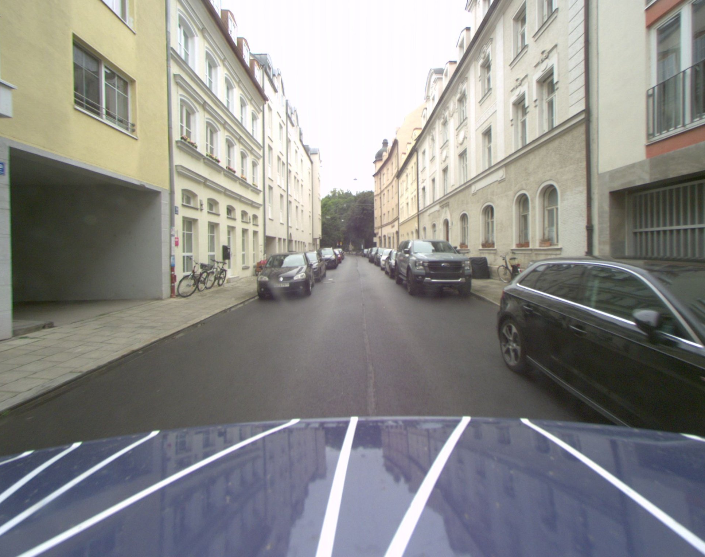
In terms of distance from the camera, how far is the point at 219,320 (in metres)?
8.29

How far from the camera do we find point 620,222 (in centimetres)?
756

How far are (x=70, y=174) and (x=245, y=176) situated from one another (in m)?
11.1

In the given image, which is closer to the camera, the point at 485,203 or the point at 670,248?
the point at 670,248

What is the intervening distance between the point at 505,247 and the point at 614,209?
18.3ft

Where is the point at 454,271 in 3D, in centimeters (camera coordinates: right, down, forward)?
(312, -25, 1013)

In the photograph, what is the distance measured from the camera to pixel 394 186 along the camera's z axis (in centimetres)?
4927

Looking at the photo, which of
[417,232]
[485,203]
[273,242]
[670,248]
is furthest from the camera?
[417,232]

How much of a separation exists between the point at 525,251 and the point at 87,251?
13.5m

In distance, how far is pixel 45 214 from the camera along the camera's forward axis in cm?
921

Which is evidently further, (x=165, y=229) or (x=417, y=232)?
(x=417, y=232)

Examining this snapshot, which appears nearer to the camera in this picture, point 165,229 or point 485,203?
point 165,229

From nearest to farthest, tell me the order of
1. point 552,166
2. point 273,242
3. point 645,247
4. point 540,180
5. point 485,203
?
point 645,247, point 552,166, point 540,180, point 485,203, point 273,242

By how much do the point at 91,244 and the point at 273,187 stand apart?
1418cm

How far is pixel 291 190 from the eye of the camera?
29.0 meters

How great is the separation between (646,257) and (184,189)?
12.8 metres

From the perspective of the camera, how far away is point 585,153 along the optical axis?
815 centimetres

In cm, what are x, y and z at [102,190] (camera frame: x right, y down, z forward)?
(-704, -248, 920)

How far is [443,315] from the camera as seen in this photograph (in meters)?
7.97

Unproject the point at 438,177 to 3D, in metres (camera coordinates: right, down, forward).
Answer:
(6.12, -7.20, 22.95)

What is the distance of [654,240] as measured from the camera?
703 centimetres

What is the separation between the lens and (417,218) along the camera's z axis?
3175cm

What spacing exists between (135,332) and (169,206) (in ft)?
15.0
